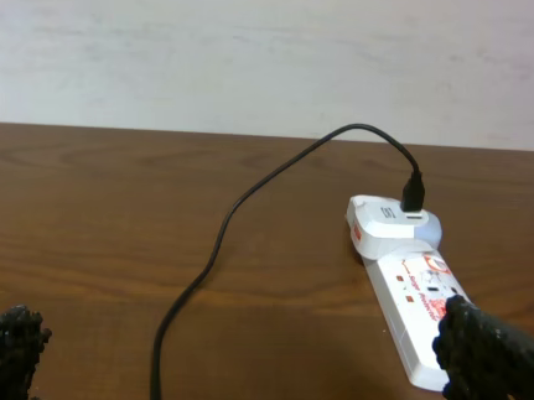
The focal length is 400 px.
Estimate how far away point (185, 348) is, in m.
0.285
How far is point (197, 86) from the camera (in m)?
0.589
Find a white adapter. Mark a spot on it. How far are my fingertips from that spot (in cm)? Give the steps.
Where the fingertips would meet: at (228, 342), depth ≈ 9.5 cm
White adapter: at (397, 235), depth ≈ 33.2 cm
Ahead = object depth - fingertip depth = 33.2 - 9.5 = 23.7 cm
Right of the fingertips ≈ 13.9 cm
Down from the fingertips ≈ -0.1 cm
Distance = √(ahead² + right² + down²) = √(23.7² + 13.9² + (-0.1)²) = 27.5 cm
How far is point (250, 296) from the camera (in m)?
0.331
